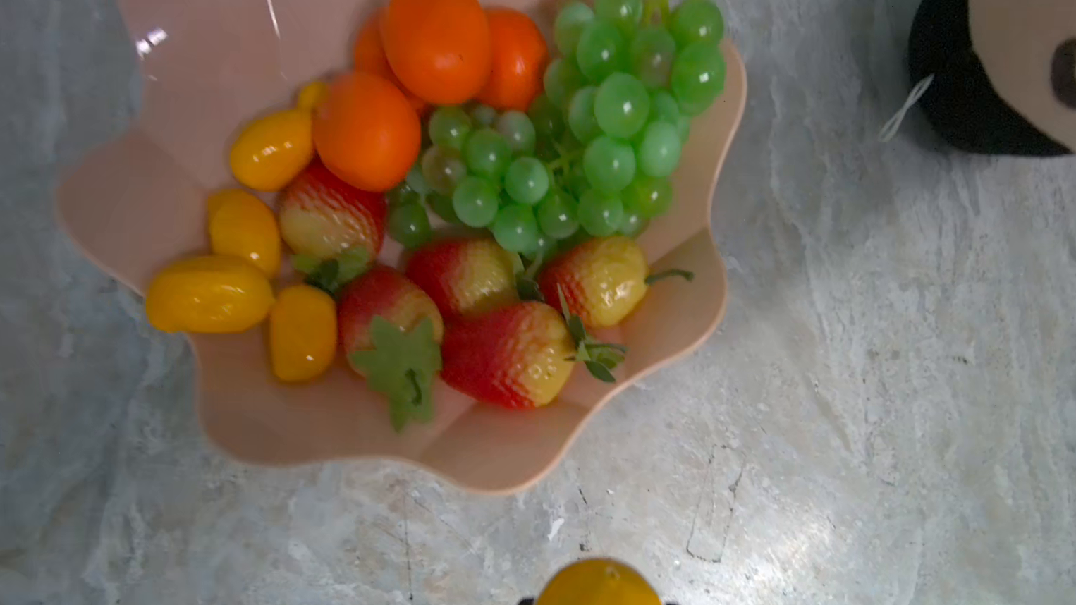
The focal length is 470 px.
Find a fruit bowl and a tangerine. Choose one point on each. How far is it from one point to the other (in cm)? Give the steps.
Fruit bowl: pixel (243, 9), depth ≈ 19.9 cm
Tangerine: pixel (365, 126), depth ≈ 18.4 cm
Difference across the image ≈ 7.9 cm
Depth difference = 19.9 - 18.4 = 1.5 cm
Total distance = √(difference across the image² + depth difference²) = √(7.9² + 1.5²) = 8.0 cm
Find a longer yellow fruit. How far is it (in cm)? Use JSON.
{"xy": [210, 294], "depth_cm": 16.9}
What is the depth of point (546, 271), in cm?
20.4
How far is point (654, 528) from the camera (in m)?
0.240
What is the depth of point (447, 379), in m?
0.197
